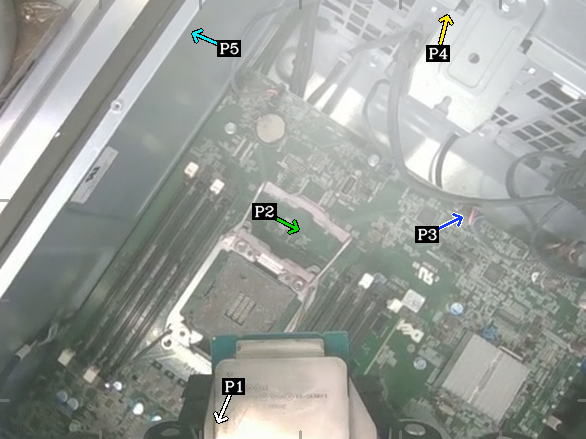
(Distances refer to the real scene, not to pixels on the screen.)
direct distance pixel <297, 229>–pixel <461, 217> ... 4.4 in
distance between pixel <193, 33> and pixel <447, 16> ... 5.6 in
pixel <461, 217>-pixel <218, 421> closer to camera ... pixel <218, 421>
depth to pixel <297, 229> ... 13.1 in
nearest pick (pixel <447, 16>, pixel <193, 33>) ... pixel <193, 33>
